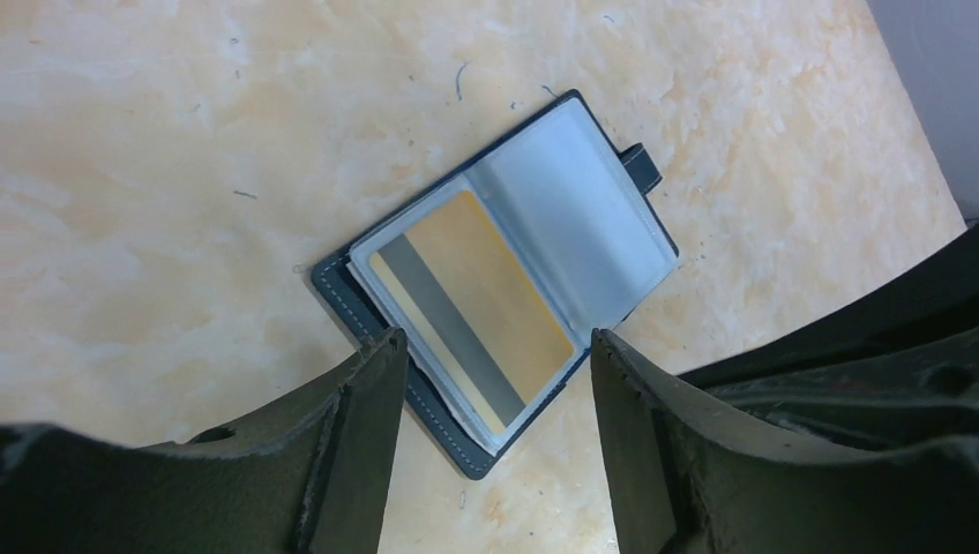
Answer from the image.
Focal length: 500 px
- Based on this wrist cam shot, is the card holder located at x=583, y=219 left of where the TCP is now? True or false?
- False
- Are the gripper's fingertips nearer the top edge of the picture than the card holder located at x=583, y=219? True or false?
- False
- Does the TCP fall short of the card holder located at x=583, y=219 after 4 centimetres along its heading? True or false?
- True
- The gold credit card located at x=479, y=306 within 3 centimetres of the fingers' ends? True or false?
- False
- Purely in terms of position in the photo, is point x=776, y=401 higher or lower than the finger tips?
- Lower
